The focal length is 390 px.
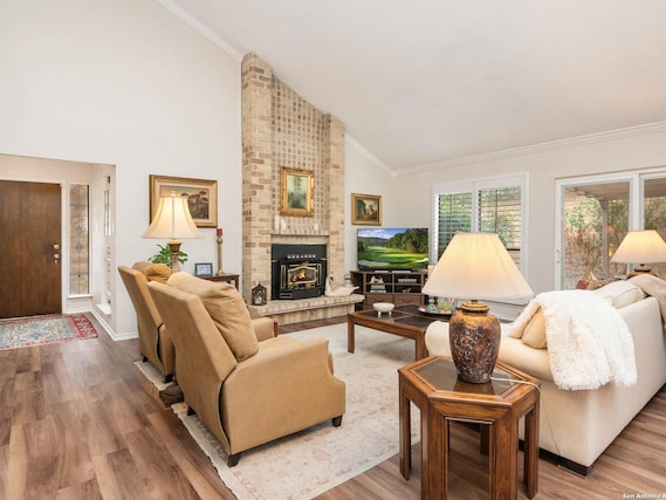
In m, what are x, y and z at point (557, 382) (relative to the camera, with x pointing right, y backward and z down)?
(1.07, -1.81, 0.63)

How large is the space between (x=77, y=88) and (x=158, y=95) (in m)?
0.85

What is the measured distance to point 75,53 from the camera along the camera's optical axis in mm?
4520

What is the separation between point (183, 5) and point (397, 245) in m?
4.53

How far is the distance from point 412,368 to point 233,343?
3.15 feet

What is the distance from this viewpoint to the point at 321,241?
6.46 meters

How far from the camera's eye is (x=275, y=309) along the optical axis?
541 cm

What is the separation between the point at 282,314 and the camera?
5.64m

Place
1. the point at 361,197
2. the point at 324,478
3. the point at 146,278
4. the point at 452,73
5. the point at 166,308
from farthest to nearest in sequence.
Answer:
the point at 361,197
the point at 452,73
the point at 146,278
the point at 166,308
the point at 324,478

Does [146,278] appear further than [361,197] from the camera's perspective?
No

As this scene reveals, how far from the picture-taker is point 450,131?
5.64 m

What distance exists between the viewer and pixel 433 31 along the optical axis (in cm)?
403

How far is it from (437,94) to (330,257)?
292 cm

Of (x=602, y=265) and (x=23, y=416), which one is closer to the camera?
(x=23, y=416)

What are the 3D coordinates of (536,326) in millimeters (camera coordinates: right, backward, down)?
(1084, -2029, 404)

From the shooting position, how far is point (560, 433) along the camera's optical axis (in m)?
1.99

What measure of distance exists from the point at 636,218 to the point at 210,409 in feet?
16.5

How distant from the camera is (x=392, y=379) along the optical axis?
330 cm

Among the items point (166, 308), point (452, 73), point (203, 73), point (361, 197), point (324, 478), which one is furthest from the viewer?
point (361, 197)

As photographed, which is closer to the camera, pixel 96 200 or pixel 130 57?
pixel 130 57

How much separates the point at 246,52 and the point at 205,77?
2.31 ft

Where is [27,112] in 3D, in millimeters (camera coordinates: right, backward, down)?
(-3238, -4284, -1455)

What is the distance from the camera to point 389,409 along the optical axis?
8.99 ft
